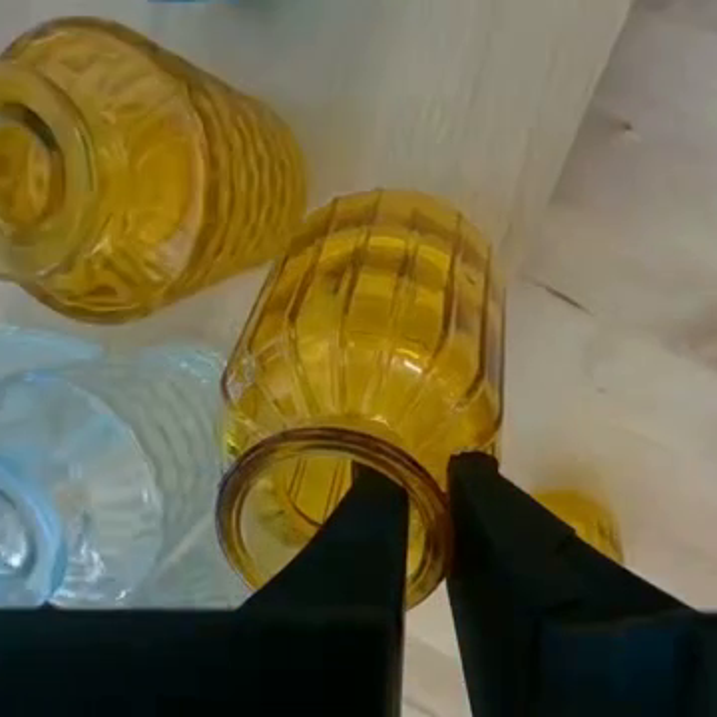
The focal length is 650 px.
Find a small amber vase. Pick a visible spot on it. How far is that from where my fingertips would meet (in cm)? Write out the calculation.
Where the fingertips would meet: pixel (420, 477), depth ≈ 11.0 cm
Small amber vase: pixel (112, 176), depth ≈ 13.4 cm
Ahead = object depth - fingertip depth = 13.4 - 11.0 = 2.4 cm
Right of the fingertips ≈ -6.2 cm
Down from the fingertips ≈ -5.8 cm
Straight-line distance = √(ahead² + right² + down²) = √(2.4² + (-6.2)² + (-5.8)²) = 8.8 cm
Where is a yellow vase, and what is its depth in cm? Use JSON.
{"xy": [361, 381], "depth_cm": 10.0}
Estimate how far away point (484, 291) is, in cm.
13.3
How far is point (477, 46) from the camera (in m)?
0.191
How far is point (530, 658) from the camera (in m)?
0.060
